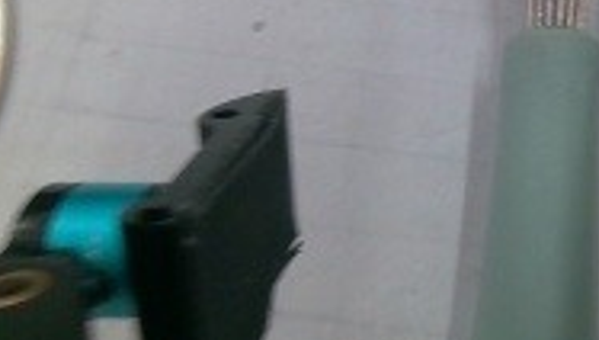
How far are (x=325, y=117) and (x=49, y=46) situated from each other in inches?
2.84

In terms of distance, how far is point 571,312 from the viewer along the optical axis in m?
0.126

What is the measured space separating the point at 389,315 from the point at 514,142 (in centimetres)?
4.6

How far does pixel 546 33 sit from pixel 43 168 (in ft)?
0.391

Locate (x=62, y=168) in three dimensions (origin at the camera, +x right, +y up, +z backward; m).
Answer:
(-0.053, 0.001, -0.175)

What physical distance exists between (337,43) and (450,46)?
1.11 inches

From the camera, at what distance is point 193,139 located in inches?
6.80

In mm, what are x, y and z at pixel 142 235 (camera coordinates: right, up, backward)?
(-14, -6, -70)

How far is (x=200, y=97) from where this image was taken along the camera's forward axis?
0.577 feet

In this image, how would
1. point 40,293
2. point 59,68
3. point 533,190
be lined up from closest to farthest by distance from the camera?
1. point 40,293
2. point 533,190
3. point 59,68

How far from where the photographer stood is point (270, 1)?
18.2cm

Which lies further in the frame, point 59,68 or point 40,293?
point 59,68

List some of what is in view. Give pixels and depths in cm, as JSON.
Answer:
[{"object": "pale green handle", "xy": [549, 203], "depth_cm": 13.0}]

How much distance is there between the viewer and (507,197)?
0.444ft

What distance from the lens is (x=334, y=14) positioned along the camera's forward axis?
17.8 cm

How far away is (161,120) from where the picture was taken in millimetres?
176

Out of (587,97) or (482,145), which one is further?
(482,145)

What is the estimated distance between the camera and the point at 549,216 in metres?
0.130
